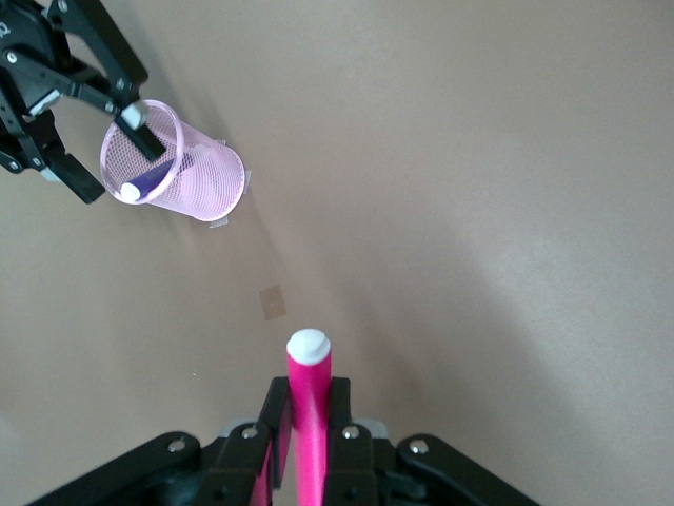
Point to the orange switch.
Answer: I can't see the orange switch here.
